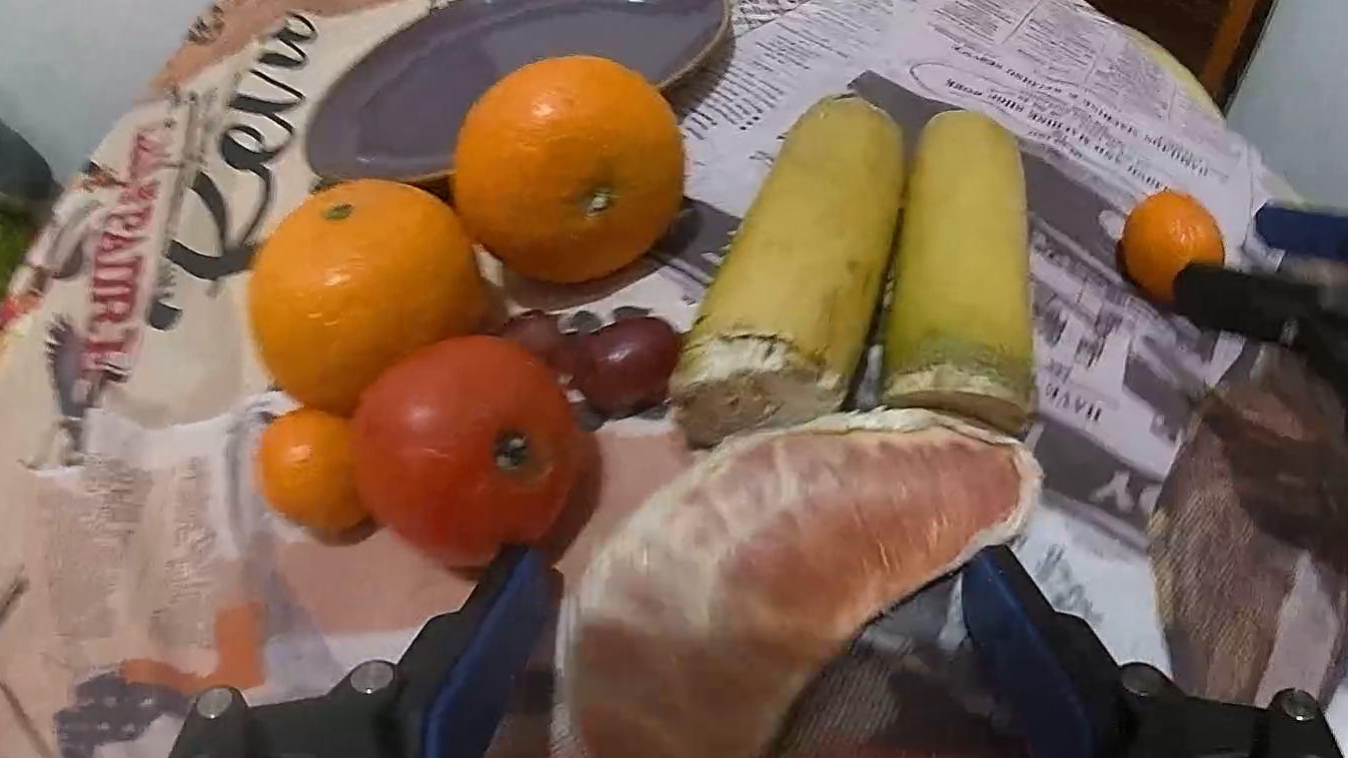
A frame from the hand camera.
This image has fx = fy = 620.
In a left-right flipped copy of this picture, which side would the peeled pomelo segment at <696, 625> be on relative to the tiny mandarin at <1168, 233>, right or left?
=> right
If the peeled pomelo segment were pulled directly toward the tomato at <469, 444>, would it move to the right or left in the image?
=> left
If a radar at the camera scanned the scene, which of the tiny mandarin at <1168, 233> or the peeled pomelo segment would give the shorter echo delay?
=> the peeled pomelo segment
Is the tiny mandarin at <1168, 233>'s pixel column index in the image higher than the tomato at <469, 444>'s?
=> yes
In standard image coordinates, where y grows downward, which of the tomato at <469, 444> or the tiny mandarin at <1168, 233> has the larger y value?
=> the tomato
